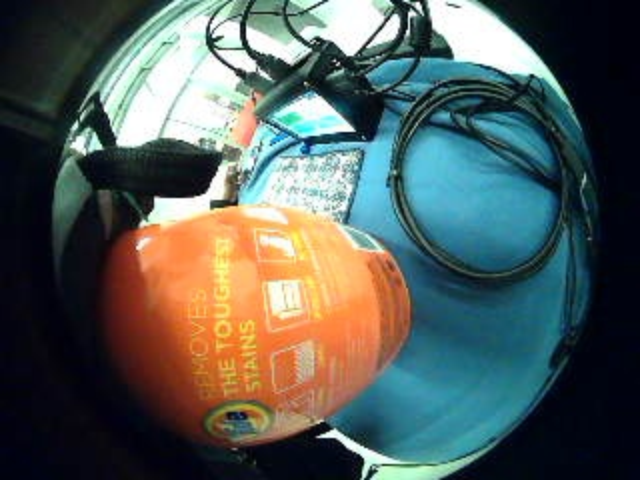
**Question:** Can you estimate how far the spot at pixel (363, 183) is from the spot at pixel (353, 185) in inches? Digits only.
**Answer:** 0.4

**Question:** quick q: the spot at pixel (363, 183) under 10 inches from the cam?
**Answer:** yes

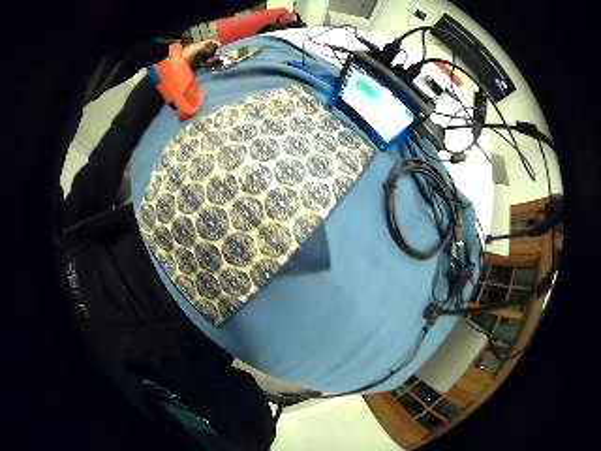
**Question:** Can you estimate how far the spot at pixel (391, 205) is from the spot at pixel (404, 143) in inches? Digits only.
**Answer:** 5.1

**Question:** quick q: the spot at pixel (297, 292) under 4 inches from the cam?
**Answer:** no

